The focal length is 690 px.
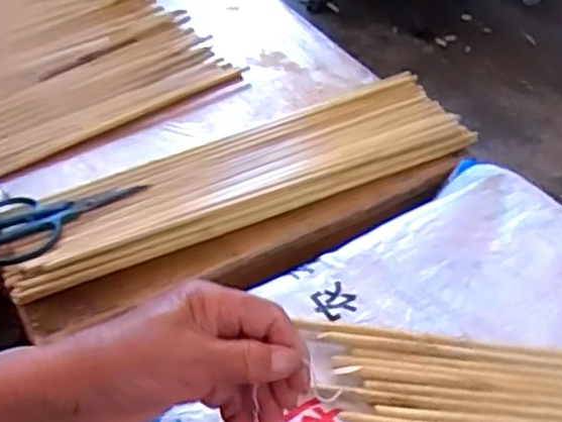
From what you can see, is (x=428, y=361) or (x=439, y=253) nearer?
(x=428, y=361)

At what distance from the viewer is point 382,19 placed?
146.8 centimetres

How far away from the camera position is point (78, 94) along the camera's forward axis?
3.035 feet

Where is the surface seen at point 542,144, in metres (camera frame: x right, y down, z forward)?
(0.451, -0.114, 1.164)

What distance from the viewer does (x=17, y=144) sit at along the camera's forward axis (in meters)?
0.85

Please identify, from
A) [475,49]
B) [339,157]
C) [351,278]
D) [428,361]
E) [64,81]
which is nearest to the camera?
[428,361]

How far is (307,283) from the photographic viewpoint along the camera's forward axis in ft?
2.04

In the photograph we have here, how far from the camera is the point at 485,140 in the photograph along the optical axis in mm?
1185

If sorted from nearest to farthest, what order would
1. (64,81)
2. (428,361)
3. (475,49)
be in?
1. (428,361)
2. (64,81)
3. (475,49)

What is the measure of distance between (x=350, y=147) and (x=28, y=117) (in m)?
0.41

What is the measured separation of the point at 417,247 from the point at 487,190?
4.43 inches

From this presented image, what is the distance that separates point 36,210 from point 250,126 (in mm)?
274

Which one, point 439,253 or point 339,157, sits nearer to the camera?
point 439,253

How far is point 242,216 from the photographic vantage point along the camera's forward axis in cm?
72.9

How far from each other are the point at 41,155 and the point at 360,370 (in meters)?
0.51

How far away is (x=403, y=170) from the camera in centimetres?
80.1

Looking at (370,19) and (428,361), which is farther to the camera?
(370,19)

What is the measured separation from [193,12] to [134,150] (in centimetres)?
30.5

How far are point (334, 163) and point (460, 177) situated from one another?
5.69 inches

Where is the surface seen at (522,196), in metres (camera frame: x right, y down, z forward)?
(0.248, -0.015, 0.694)

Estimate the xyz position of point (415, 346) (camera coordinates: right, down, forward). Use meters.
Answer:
(0.111, 0.112, 0.563)

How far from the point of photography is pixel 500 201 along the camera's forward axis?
2.246 feet

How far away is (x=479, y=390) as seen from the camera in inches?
20.79
